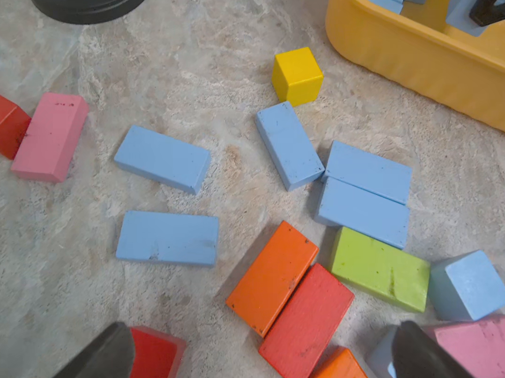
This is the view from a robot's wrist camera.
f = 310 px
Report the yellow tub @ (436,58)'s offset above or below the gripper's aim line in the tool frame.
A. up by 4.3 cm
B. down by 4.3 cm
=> A
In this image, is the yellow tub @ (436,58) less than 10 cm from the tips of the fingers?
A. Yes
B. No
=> B
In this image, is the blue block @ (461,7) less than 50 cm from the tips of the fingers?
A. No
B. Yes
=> B
